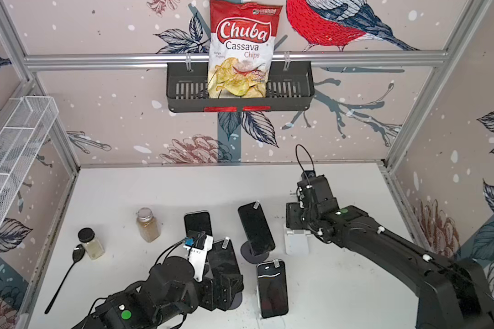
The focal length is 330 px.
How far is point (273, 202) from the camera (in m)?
1.13
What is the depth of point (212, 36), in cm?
86.0
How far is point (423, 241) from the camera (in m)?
1.08
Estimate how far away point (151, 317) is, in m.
0.55
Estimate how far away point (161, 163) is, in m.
1.27
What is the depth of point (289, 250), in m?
0.97
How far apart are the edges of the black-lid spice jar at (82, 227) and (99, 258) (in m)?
0.11
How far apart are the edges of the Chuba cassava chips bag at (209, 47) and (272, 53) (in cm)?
16.7
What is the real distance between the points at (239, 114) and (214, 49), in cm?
29.8
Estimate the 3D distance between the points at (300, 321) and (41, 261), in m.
0.80
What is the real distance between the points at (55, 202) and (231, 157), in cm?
65.5
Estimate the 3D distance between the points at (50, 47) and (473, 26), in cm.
113.9
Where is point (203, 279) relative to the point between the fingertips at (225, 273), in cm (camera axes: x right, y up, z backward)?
-4.5, 1.2, 9.2
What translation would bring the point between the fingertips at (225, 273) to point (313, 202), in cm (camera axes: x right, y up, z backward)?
18.9, 15.7, 1.3
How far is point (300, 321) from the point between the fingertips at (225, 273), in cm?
29.3
